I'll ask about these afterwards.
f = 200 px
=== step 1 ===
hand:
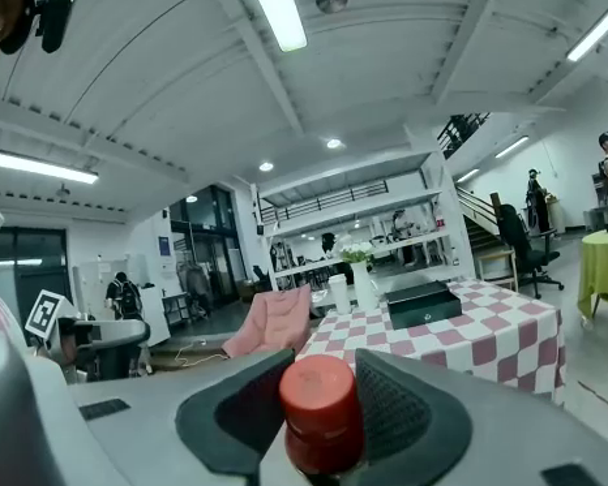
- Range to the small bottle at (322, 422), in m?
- 0.07 m
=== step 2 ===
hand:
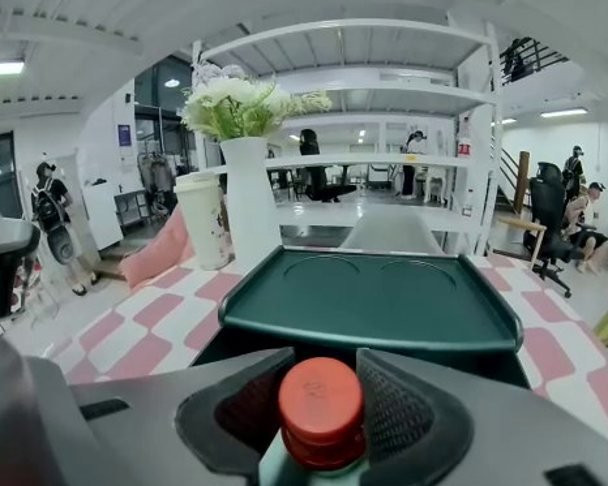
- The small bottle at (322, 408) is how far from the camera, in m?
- 0.08 m
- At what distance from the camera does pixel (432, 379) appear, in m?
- 0.06 m
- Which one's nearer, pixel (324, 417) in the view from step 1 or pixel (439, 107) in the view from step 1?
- pixel (324, 417) in the view from step 1
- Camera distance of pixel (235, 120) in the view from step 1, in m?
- 2.17 m
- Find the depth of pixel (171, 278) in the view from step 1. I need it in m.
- 4.20 m
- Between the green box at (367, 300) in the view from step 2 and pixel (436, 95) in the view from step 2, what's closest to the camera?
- the green box at (367, 300) in the view from step 2
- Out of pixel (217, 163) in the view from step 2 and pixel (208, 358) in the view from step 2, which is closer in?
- pixel (208, 358) in the view from step 2
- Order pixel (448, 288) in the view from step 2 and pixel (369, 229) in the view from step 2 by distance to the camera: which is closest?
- pixel (448, 288) in the view from step 2
